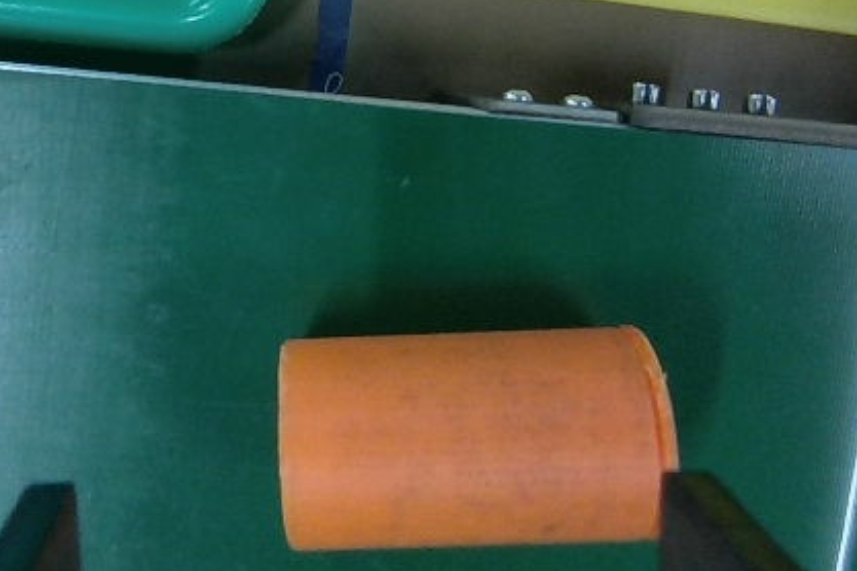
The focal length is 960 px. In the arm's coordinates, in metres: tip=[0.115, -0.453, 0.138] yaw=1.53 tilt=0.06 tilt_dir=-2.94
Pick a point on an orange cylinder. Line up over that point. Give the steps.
Orange cylinder: pixel (477, 436)
Spot straight below the gripper: (352, 422)
Error right in the picture ~ 0.025 m
Error up in the picture ~ -0.003 m
Picture right, in the arm's axes = (cos(yaw), sin(yaw)) = (cos(1.53), sin(1.53)) = (0.041, 0.999)
Picture up, in the arm's axes = (-sin(yaw), cos(yaw)) = (-0.999, 0.041)
Move = error right * picture right + error up * picture up = 0.025 * (0.041, 0.999) + (-0.003) * (-0.999, 0.041) = (0.004, 0.025) m
New position = tip + move = (0.115, -0.453) + (0.004, 0.025) = (0.119, -0.428) m
Length of the move = sqrt(0.004**2 + 0.025**2) = 0.025 m
Lined up to begin with (within 0.02 m)? 0.025 >= 0.02, so no
